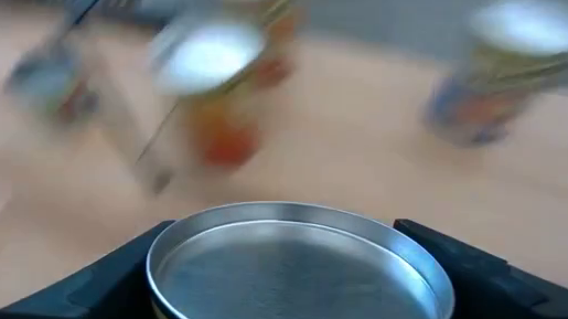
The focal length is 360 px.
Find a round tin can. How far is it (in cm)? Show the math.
Location: (531, 33)
Edges: (470, 28), (530, 95)
Size in pixels = √((530 - 470)² + (95 - 28)²) = 90 px
Actual size ≈ 6.4 cm
Distance from the camera = focal length × actual size / size in pixels = 360 × 6.4 / 90 = 25.6 cm
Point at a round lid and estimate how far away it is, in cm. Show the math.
Location: (207, 48)
Edges: (153, 58), (260, 54)
Size in pixels = √((260 - 153)² + (58 - 54)²) = 107 px
Actual size ≈ 6.9 cm
Distance from the camera = focal length × actual size / size in pixels = 360 × 6.9 / 107 = 23.2 cm
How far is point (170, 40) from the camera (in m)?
0.242
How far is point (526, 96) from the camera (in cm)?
25.5
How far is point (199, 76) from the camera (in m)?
0.222
